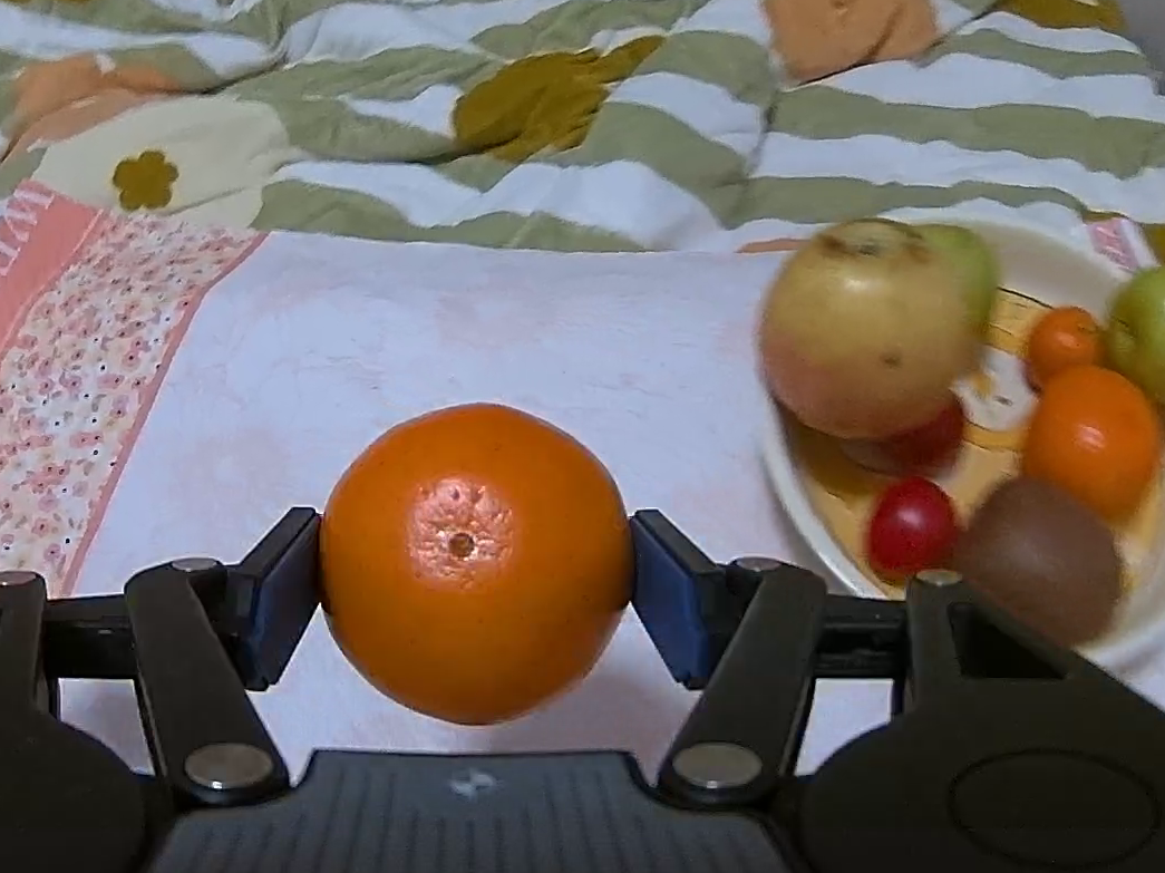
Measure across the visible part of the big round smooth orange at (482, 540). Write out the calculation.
True span ~ 5.1 cm
Endpoints: (402, 702), (542, 422)
Apparent span = sqrt((542 - 402)**2 + (702 - 422)**2) = 313 px
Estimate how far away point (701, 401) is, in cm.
31.1
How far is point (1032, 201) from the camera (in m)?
0.548
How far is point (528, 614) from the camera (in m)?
0.116
